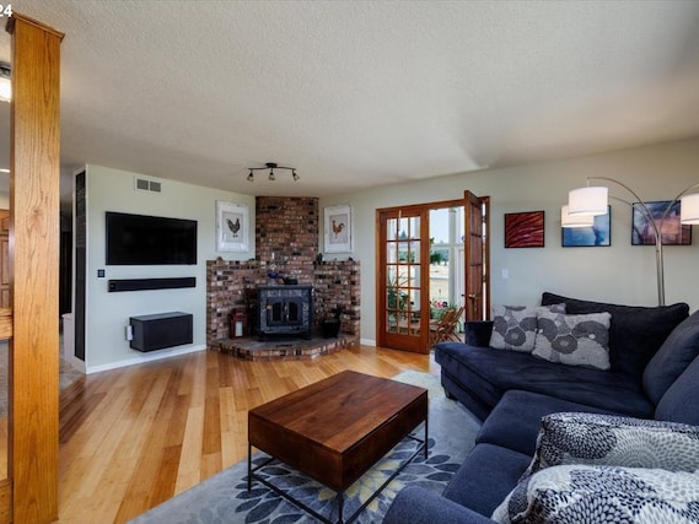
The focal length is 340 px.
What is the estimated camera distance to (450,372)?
2883 mm

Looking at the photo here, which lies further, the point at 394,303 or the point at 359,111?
the point at 394,303

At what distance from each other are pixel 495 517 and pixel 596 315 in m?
2.35

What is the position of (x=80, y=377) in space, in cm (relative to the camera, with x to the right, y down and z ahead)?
(-289, 124, 366)

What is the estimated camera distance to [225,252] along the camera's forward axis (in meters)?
5.13

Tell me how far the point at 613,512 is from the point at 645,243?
11.8 feet

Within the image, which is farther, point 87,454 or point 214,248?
point 214,248

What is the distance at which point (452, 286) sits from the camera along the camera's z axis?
6.27m

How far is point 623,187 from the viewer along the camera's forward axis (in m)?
3.04

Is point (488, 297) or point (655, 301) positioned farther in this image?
point (488, 297)

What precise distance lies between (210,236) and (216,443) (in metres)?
3.29

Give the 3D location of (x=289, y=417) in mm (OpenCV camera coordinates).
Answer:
(-311, 805, 1758)

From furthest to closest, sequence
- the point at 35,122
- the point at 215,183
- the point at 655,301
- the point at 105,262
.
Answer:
the point at 215,183
the point at 105,262
the point at 655,301
the point at 35,122

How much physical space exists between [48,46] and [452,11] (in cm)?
185

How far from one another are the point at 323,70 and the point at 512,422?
6.93ft

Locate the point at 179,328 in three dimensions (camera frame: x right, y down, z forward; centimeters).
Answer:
(-213, 83, 428)

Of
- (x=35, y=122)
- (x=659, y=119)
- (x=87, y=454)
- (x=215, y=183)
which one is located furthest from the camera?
(x=215, y=183)

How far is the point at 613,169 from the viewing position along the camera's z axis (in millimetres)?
3351

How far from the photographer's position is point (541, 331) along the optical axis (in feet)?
8.91

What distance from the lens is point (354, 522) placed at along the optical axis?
160 cm

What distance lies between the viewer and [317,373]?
3.82 meters

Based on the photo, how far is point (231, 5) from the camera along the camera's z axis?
1.46 meters

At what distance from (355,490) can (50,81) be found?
2479 millimetres
